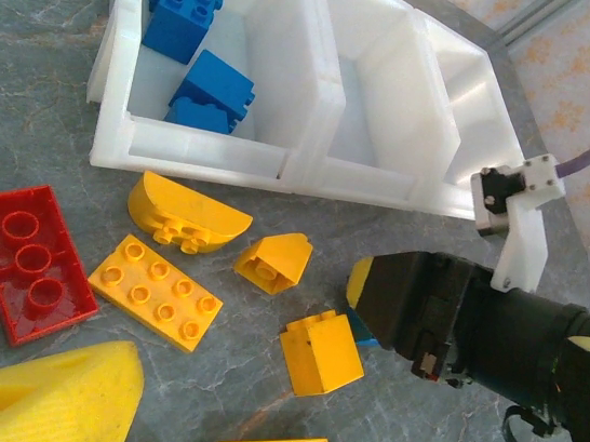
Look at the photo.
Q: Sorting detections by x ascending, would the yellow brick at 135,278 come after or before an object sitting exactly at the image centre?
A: before
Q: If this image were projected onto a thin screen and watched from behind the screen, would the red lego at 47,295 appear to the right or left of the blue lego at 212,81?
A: right
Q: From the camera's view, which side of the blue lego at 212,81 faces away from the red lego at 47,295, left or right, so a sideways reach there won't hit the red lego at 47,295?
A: right
